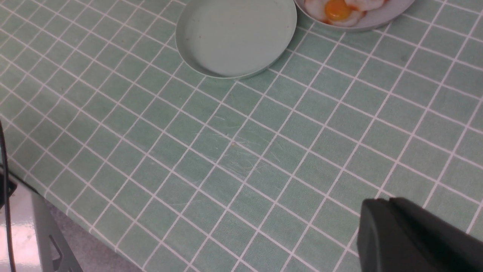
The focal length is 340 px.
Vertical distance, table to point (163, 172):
0.0 cm.
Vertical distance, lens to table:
42.1 cm.
